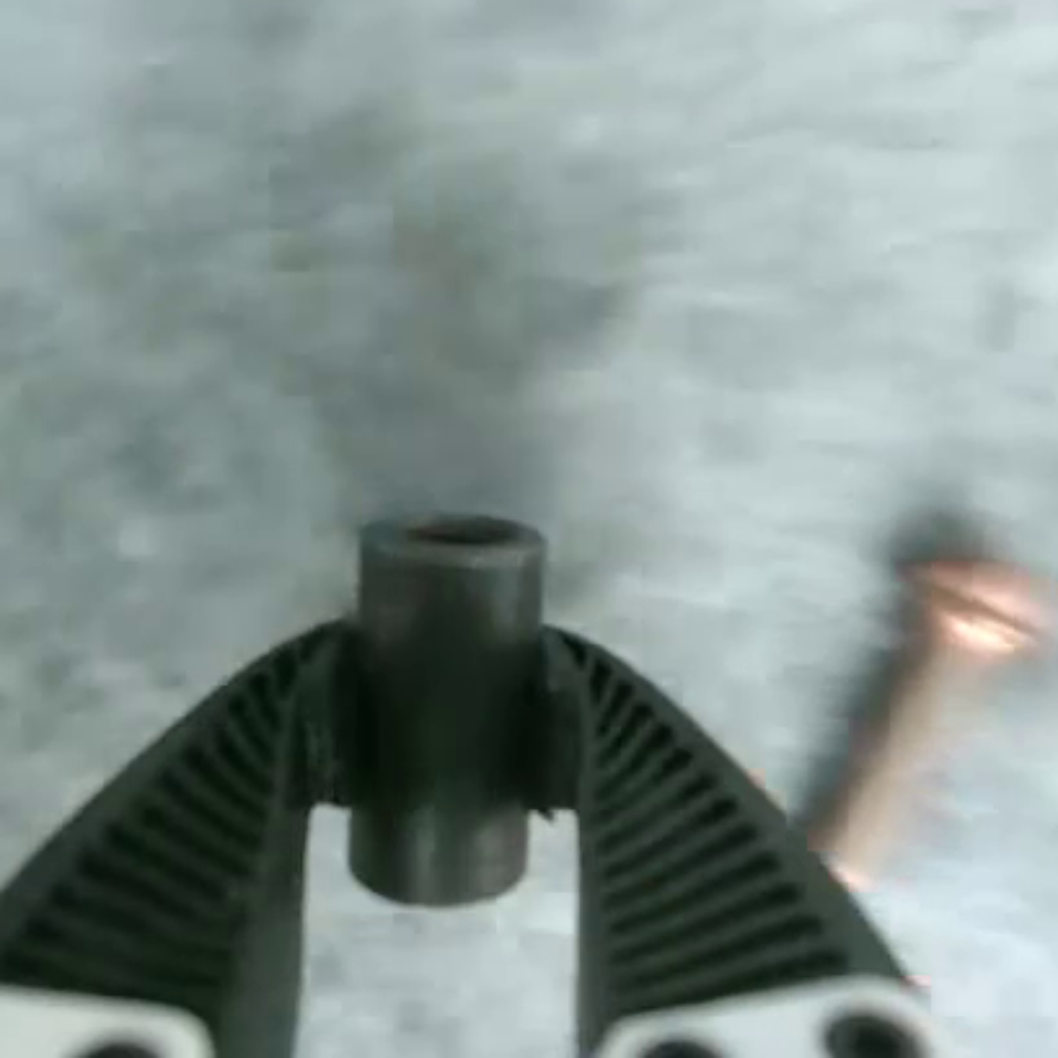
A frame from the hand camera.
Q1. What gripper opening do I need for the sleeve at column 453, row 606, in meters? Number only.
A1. 0.018

